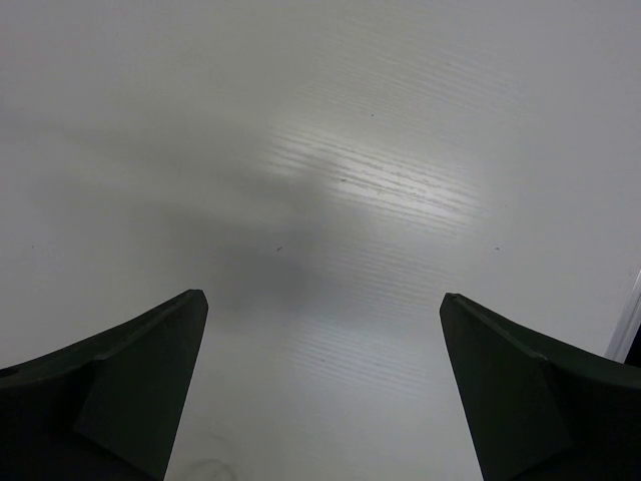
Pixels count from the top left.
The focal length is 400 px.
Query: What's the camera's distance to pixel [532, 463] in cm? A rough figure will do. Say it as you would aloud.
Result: eight centimetres
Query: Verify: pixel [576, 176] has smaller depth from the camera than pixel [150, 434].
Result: no
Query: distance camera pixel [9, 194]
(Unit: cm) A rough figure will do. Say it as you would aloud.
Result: twenty-seven centimetres
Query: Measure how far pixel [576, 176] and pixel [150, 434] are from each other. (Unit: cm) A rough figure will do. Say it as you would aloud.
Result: thirty-one centimetres
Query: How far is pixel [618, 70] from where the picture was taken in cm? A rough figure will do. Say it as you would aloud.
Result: twenty-seven centimetres
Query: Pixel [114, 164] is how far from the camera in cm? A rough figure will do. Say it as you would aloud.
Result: twenty-seven centimetres
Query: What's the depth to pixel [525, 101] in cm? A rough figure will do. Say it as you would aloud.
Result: twenty-seven centimetres
